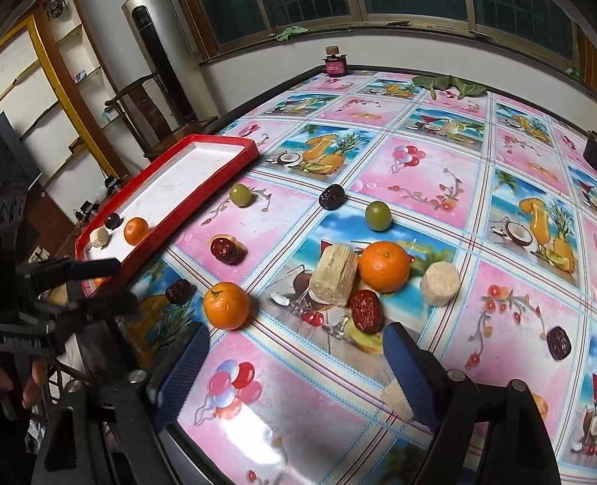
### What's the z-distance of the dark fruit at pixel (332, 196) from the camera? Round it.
23 cm

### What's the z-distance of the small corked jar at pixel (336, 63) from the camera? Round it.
53 cm

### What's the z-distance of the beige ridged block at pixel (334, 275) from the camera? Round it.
16 cm

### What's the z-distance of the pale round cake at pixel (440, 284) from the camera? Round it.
14 cm

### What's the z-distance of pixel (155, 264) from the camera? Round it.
26 cm

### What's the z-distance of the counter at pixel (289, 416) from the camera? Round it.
13 cm

